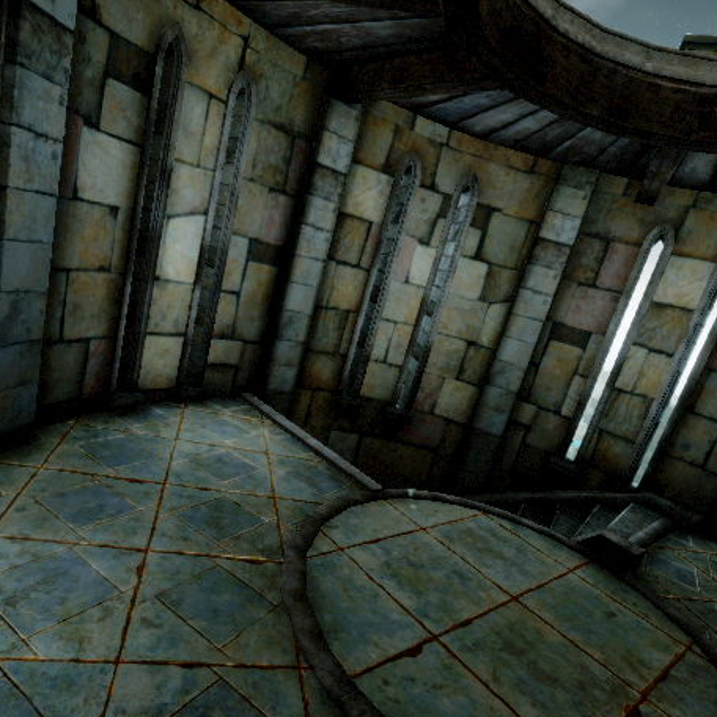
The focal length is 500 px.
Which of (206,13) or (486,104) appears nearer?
(206,13)

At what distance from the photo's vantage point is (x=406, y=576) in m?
3.78

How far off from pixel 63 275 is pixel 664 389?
723cm

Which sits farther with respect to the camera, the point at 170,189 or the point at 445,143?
the point at 445,143

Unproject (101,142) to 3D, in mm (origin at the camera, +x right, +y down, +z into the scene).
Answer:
(-2166, -1799, 4375)

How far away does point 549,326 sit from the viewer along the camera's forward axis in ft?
24.8

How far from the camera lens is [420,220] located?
735 centimetres

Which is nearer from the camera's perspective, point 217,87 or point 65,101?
point 65,101

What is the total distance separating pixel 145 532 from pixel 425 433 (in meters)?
5.29

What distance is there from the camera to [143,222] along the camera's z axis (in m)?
5.16

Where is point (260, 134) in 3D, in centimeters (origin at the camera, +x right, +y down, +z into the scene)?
(-111, -249, 588)

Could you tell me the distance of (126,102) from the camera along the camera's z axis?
4507 millimetres

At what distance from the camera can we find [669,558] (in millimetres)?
5438

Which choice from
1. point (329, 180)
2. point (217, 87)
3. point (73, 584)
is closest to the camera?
point (73, 584)

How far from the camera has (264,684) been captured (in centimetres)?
249

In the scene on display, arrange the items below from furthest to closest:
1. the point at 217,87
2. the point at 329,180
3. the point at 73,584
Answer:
the point at 329,180
the point at 217,87
the point at 73,584

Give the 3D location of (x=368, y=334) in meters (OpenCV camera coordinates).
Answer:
(0.15, -0.34, 7.56)

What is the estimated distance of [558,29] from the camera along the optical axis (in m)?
4.20

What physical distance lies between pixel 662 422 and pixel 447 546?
5963 cm

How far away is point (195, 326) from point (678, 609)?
5834mm

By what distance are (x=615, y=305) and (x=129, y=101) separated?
642cm

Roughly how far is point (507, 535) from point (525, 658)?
1.76 metres

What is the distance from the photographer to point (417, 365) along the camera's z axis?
25.8 ft
